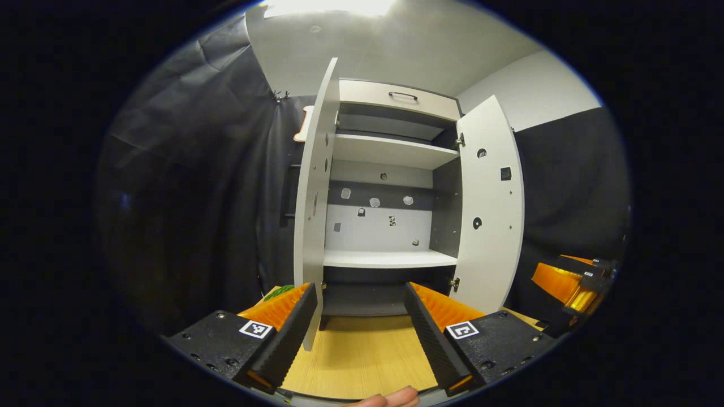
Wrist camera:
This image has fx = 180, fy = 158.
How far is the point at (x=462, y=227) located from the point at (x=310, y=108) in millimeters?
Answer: 1080
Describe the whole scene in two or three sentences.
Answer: A white and grey cabinet stands open on a light wooden surface, with small stickers or markers on its back panel and doors. Dark sheeting hangs on both sides, and black and orange gripper jaws reach in from the bottom. Some fingertips are visible at the bottom edge.
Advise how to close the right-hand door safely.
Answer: Push its outer edge gently inward, keeping fingers clear.
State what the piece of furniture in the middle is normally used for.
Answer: Storing things
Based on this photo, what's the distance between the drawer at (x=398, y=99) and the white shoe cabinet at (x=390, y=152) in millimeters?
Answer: 240
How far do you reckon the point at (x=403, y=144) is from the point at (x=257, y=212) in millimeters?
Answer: 827
